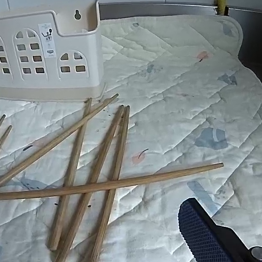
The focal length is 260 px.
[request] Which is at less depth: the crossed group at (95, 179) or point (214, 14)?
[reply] Looks like the crossed group at (95, 179).
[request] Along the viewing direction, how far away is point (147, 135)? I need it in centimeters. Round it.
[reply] 32 centimeters or so.
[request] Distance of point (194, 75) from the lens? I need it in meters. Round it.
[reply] 0.45 meters, roughly.
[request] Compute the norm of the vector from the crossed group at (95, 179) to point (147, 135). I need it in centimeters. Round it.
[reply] I get 9 centimeters.
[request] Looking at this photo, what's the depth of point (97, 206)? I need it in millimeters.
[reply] Somewhere near 230 millimeters.
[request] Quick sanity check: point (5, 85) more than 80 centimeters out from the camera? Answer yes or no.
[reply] No.
